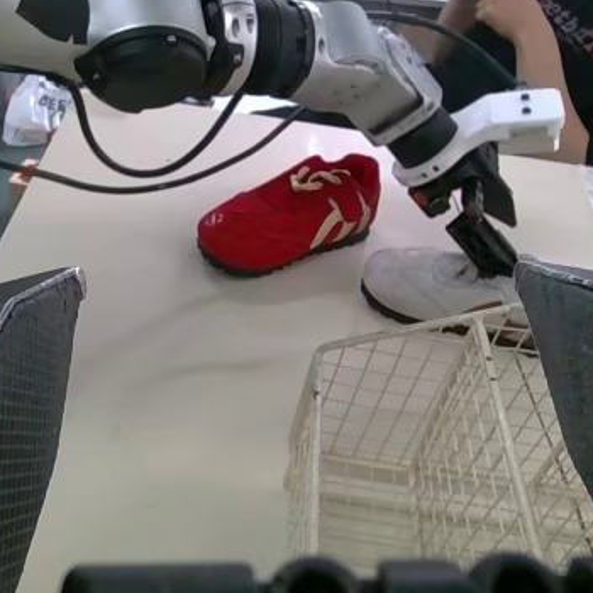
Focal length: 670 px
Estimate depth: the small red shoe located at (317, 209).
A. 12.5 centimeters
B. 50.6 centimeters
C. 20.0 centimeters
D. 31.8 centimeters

B

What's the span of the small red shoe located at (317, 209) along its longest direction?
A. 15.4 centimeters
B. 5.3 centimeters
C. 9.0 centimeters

A

